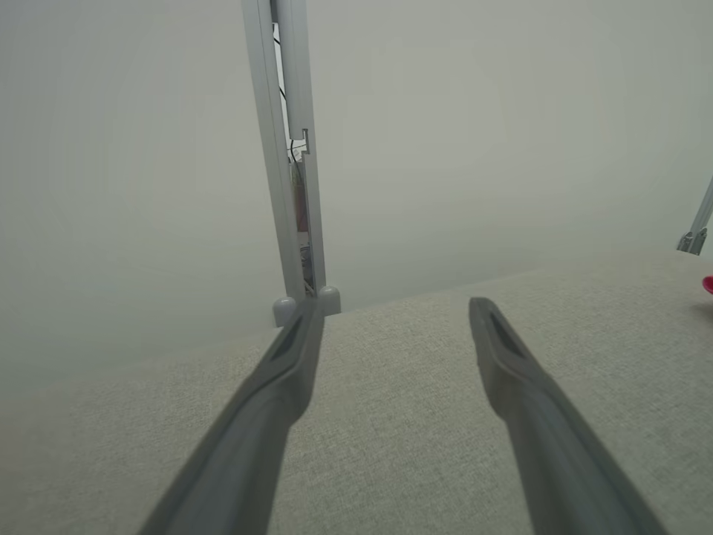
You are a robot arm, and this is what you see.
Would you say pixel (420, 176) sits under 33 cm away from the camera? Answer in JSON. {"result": false}
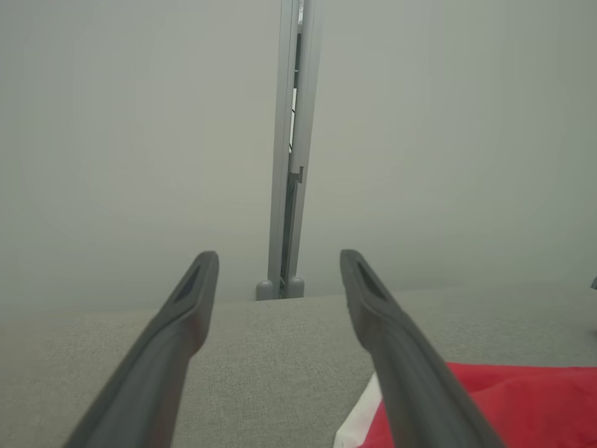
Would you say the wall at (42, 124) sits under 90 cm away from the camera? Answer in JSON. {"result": true}
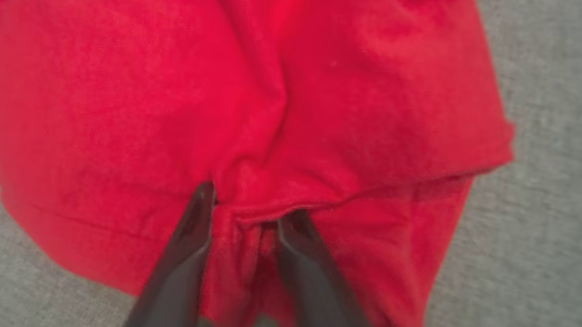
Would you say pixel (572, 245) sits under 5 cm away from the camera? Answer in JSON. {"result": false}
